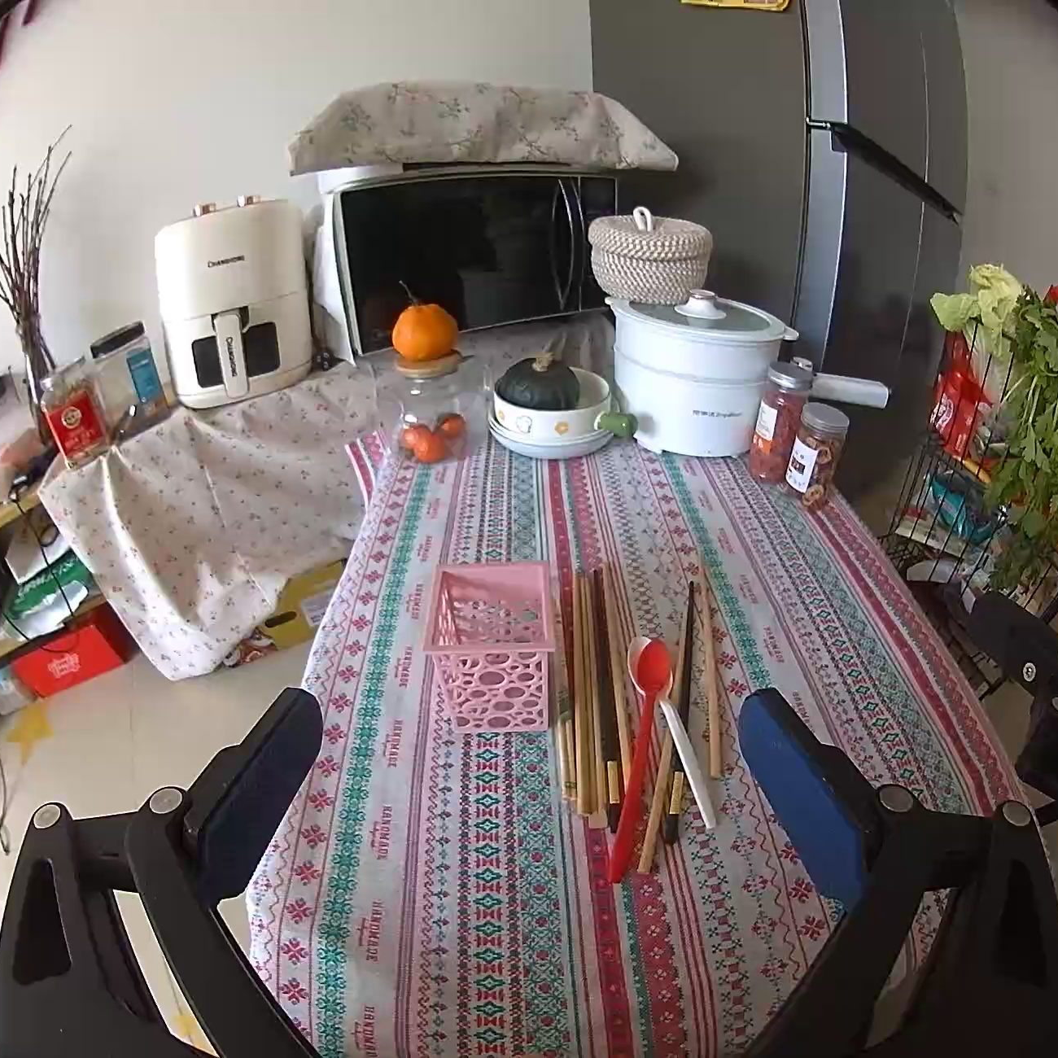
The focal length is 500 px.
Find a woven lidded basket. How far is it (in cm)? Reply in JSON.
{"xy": [649, 252], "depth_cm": 52.9}
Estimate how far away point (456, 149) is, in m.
0.501
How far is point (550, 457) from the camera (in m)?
0.626
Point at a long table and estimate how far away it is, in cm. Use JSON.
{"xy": [832, 587], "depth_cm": 44.5}
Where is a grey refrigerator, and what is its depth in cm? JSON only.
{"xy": [874, 203], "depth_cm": 53.7}
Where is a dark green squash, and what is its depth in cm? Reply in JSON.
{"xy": [539, 382], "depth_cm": 59.1}
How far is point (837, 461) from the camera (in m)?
0.506
